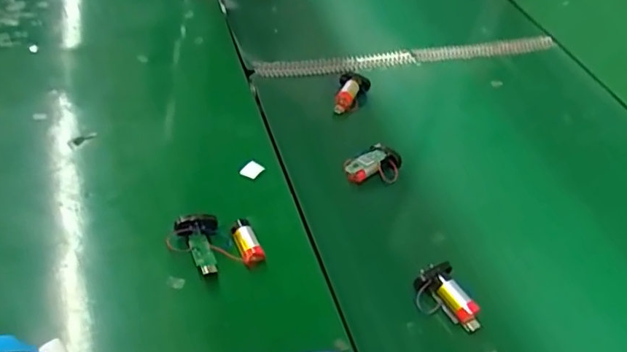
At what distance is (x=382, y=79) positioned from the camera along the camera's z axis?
629 mm

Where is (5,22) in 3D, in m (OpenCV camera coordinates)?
(-0.336, -0.167, 0.592)

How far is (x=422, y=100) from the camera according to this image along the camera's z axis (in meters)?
0.604

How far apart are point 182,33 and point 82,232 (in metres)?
0.295

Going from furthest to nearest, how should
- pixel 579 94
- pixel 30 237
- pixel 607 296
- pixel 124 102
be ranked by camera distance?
pixel 579 94 > pixel 124 102 > pixel 607 296 > pixel 30 237

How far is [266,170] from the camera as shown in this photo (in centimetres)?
50.7

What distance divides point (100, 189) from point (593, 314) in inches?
15.92

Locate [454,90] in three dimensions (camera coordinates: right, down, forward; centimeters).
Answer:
(15.5, -9.5, 63.0)

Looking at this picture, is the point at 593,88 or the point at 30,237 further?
the point at 593,88

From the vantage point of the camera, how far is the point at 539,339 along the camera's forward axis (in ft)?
1.401

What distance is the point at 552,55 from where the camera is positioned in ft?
2.322

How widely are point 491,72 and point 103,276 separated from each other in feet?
1.587

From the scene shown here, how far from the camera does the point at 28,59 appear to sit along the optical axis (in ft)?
1.822

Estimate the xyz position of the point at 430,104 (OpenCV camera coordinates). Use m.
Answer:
(0.123, -0.076, 0.603)

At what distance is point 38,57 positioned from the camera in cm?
56.0

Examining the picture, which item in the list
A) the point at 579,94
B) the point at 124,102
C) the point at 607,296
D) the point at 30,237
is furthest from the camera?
the point at 579,94

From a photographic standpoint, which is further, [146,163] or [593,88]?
[593,88]

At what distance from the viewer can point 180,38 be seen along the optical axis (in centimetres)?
61.9

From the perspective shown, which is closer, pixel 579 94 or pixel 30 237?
pixel 30 237

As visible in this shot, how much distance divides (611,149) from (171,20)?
1.636 feet

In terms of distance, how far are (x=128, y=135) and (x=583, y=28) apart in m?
0.616

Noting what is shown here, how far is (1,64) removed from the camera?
0.546m

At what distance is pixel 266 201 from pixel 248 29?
283mm
